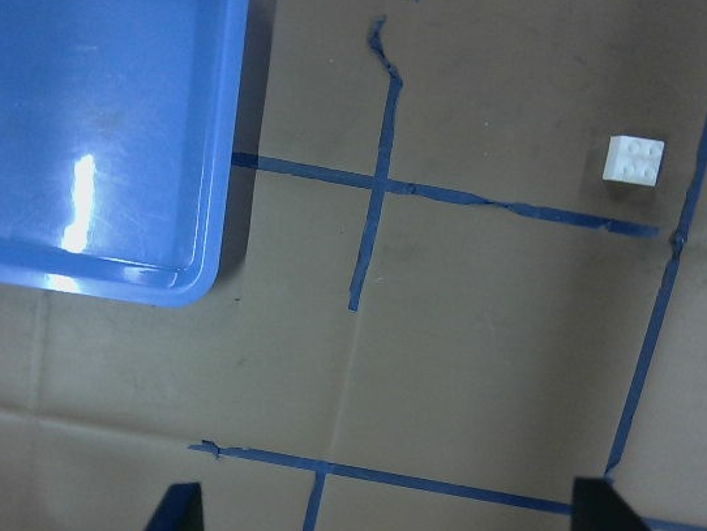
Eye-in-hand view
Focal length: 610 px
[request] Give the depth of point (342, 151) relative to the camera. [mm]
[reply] 462 millimeters
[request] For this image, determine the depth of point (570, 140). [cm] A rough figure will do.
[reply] 46 centimeters
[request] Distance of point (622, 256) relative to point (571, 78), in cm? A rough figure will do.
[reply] 14 centimeters
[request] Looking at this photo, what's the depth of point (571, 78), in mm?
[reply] 454 millimeters
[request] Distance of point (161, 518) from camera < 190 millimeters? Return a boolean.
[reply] True
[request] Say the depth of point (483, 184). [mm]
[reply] 467 millimeters
